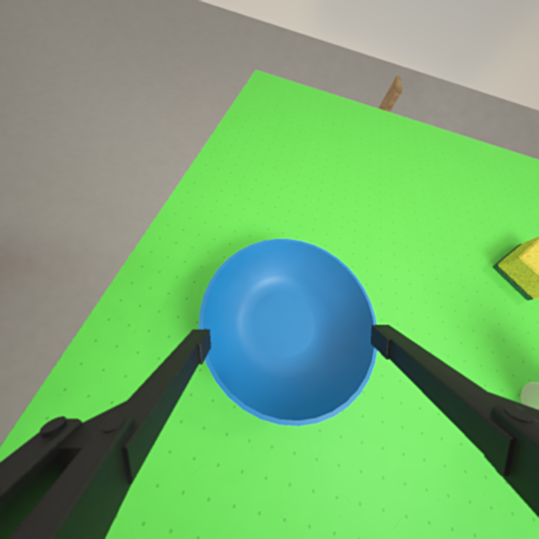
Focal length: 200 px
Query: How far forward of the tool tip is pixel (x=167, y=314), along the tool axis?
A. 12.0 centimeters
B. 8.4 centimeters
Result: B
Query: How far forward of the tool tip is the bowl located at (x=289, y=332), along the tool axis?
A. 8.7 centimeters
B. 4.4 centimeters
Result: A
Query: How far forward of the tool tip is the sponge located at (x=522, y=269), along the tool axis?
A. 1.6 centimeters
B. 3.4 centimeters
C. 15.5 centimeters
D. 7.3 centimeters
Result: C
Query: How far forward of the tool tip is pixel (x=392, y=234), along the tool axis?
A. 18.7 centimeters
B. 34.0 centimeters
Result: A
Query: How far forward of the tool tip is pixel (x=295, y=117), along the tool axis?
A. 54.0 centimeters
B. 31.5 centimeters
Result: B
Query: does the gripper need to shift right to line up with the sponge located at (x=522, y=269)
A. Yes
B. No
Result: A
